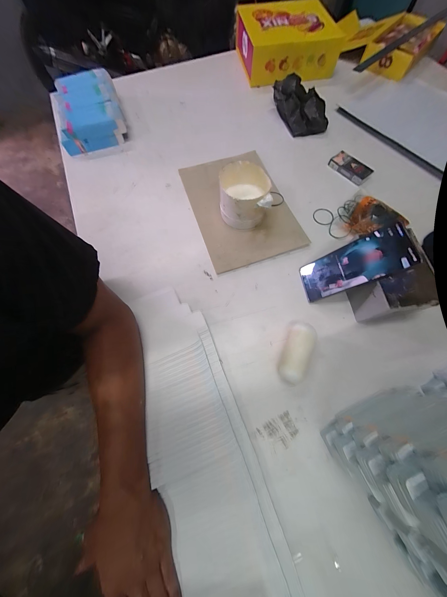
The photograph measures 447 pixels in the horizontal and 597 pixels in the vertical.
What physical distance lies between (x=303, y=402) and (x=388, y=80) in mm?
999

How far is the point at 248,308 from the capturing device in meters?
0.383

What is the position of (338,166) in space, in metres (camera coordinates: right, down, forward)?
(0.284, -0.327, 0.493)

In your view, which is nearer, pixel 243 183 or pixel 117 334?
pixel 117 334

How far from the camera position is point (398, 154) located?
51.6 cm

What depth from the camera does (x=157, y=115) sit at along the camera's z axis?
0.603 metres

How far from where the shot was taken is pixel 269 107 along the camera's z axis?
59.6 centimetres

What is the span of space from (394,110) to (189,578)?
45.22 inches

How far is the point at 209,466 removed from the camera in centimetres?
27.8

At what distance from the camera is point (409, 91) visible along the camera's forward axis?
62.5cm

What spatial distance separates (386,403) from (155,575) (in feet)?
1.272

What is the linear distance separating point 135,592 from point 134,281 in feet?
1.387

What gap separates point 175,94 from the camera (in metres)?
0.629

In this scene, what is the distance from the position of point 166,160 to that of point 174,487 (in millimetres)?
687

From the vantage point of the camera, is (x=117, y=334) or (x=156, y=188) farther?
(x=156, y=188)

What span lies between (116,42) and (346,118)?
1694 mm

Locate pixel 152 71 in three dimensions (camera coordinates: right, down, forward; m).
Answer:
(-0.244, -0.781, 0.686)

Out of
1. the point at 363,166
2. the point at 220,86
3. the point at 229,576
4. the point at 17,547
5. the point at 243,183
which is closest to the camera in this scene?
the point at 229,576

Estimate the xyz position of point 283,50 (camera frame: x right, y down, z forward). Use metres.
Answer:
(0.173, -0.707, 0.569)

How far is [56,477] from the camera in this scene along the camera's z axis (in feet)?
2.777

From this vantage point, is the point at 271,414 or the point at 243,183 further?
the point at 243,183

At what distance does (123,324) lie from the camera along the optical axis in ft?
0.975

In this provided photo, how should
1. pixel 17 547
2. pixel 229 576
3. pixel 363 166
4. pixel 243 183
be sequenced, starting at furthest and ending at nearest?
pixel 17 547 > pixel 363 166 > pixel 243 183 > pixel 229 576
